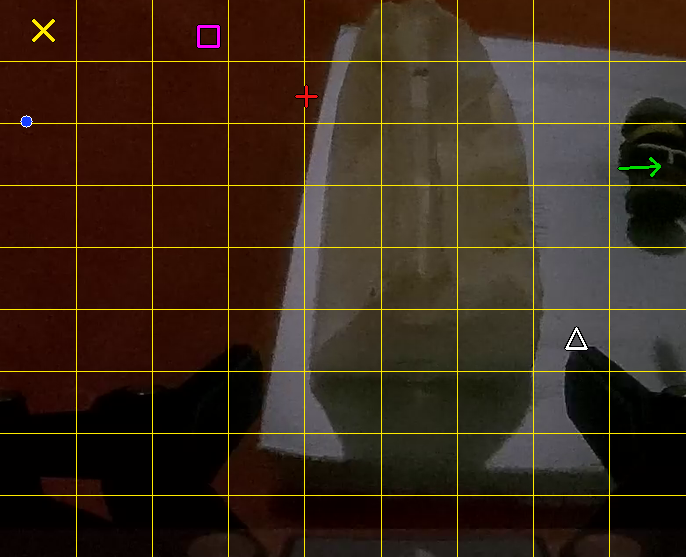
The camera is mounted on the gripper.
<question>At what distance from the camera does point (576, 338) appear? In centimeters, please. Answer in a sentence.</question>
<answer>Measured from the camera, point (576, 338) is 27.1 centimetres away.</answer>
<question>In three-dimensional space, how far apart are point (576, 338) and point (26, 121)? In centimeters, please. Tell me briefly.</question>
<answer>Straight-line distance, point (576, 338) to point (26, 121): 36.4 centimetres.</answer>
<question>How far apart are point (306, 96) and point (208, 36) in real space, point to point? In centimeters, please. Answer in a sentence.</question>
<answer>The real-world distance between point (306, 96) and point (208, 36) is approximately 9.4 centimetres.</answer>
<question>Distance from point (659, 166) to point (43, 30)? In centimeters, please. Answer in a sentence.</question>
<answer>Point (659, 166) lies at a distance from point (43, 30) of about 43.4 centimetres.</answer>
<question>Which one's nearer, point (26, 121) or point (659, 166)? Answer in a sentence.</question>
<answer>From the camera's viewpoint, the closer of point (26, 121) and point (659, 166) is point (659, 166).</answer>
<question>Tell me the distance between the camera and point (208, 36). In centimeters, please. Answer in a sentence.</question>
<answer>As far as I can tell, point (208, 36) is 42.0 centimetres from the camera.</answer>
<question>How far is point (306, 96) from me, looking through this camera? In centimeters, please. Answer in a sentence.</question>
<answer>The distance from the camera to point (306, 96) comes out to 38.9 centimetres.</answer>
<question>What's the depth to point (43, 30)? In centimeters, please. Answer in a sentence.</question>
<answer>The depth at point (43, 30) is 43.5 centimetres.</answer>
